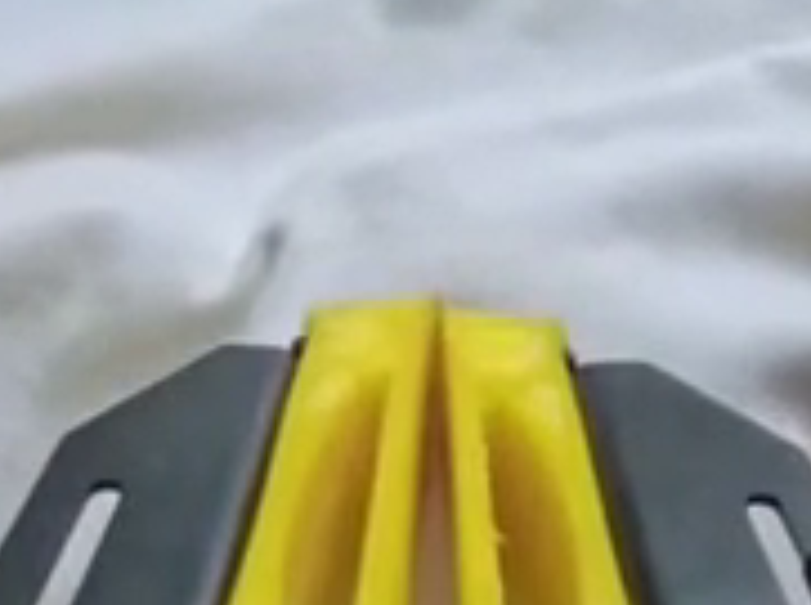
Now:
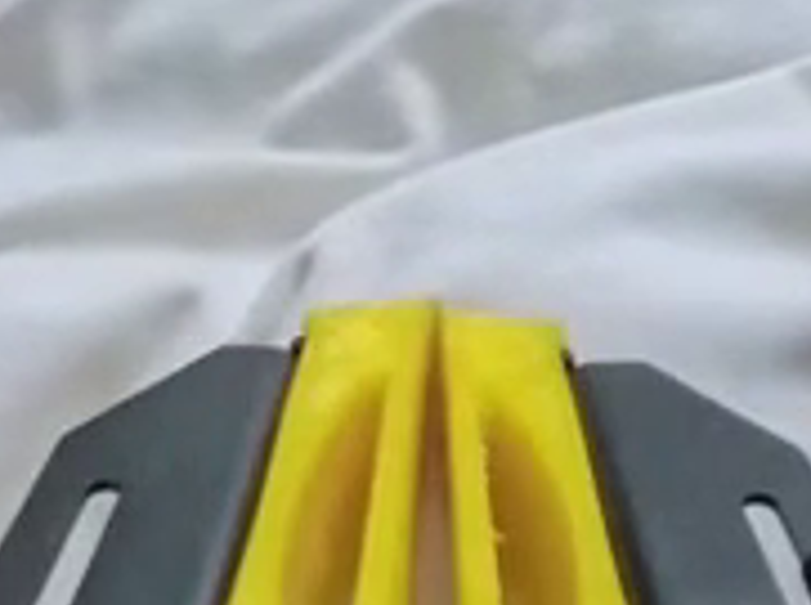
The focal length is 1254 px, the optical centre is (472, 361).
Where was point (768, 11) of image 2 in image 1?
out of view
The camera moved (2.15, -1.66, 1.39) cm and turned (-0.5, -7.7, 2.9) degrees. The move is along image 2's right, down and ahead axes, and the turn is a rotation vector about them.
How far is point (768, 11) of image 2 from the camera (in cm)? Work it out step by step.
Match in image 1: out of view, so can't triangulate
Depth by eye ≈ 29.4 cm
